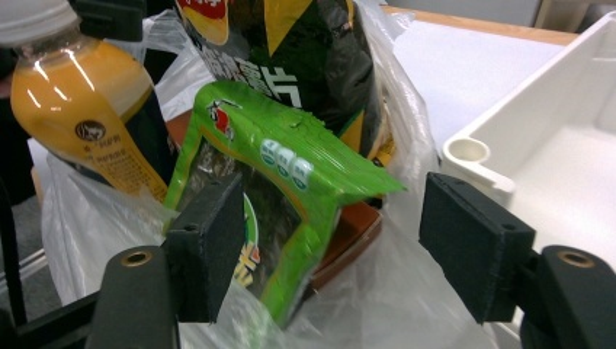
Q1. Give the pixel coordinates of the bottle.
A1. (80, 109)

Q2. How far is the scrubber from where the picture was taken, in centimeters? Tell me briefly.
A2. I don't see a scrubber.

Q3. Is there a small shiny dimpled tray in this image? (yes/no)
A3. no

